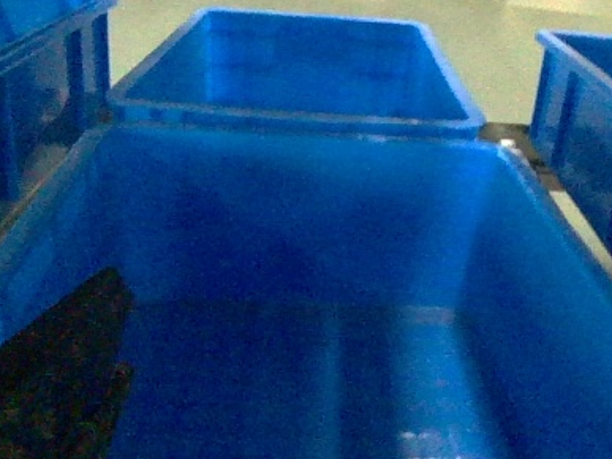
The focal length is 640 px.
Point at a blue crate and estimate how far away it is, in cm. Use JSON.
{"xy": [250, 70], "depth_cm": 90.7}
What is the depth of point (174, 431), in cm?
41.5
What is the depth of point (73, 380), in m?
0.08
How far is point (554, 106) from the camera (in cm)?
86.6
